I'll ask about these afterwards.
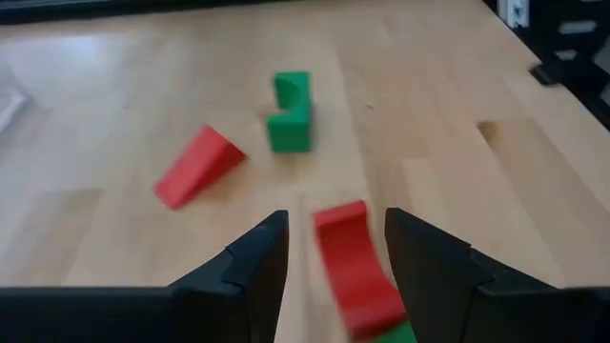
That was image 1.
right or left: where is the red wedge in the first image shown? left
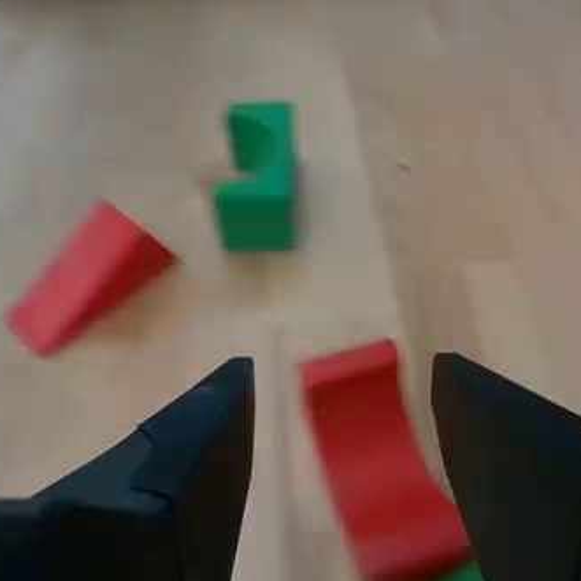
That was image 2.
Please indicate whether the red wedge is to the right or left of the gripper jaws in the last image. left
